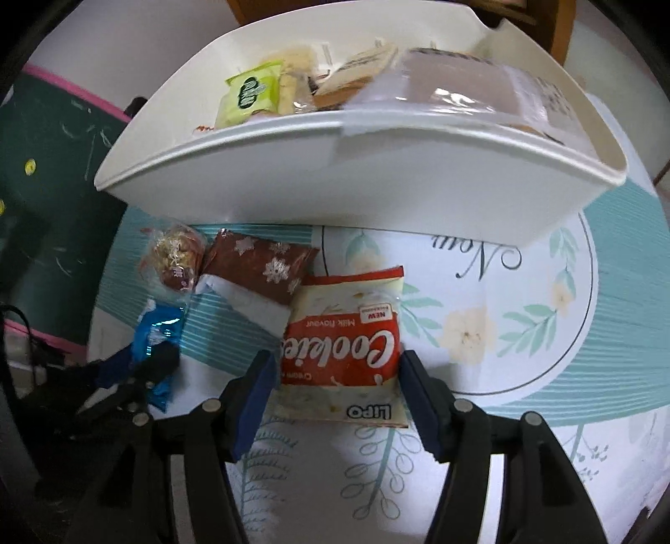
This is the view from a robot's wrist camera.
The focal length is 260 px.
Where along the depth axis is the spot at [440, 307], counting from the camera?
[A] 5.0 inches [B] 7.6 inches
A
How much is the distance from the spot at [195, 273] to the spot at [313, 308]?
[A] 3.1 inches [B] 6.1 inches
A
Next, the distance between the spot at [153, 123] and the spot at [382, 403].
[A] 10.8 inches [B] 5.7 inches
A
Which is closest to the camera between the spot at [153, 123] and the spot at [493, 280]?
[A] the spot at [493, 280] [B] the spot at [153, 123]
A
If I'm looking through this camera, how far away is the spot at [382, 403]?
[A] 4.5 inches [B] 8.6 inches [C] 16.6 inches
A
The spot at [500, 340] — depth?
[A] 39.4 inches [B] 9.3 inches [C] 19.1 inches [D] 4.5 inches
D
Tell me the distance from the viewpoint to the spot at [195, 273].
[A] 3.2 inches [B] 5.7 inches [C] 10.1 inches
B
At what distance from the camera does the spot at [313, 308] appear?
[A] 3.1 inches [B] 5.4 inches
B
